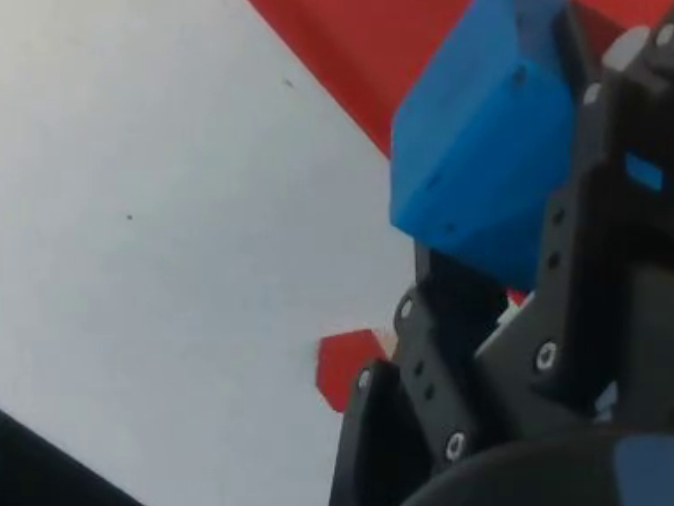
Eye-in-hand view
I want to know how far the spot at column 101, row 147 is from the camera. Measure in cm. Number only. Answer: 48.0
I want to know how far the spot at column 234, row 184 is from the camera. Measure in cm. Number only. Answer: 48.8
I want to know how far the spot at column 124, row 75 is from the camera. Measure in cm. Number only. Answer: 44.9
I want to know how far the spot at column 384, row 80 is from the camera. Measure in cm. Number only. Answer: 43.5
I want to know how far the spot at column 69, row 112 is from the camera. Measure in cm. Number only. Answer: 46.6
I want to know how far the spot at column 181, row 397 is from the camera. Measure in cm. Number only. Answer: 61.2
